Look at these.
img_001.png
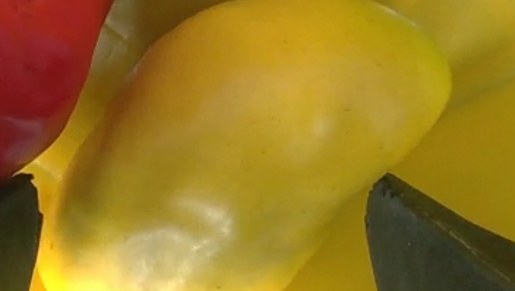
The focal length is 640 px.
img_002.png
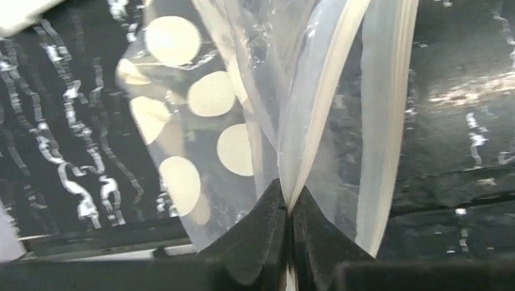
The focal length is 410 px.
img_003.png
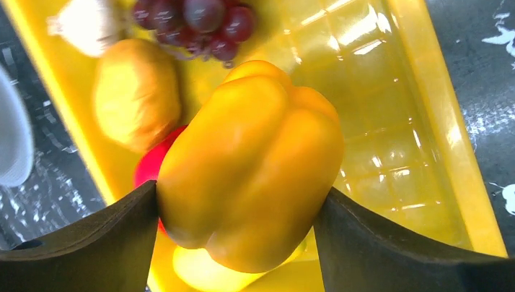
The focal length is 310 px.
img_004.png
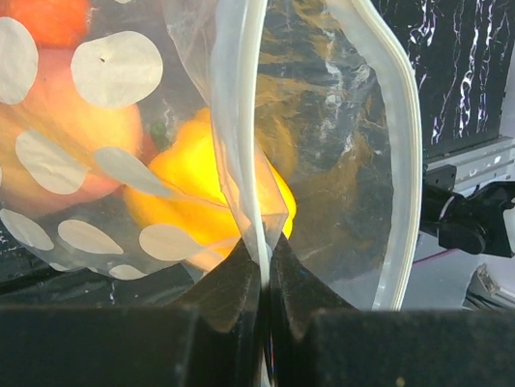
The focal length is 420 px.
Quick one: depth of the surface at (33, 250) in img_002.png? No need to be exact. 20 inches
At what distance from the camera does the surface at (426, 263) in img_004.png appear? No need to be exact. 25 inches
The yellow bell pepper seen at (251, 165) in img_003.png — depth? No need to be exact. 4 inches
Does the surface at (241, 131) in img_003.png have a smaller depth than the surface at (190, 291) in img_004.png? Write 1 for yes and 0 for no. 0
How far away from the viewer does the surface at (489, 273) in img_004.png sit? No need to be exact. 31 inches
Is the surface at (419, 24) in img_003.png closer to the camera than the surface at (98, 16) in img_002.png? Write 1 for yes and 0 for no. 1
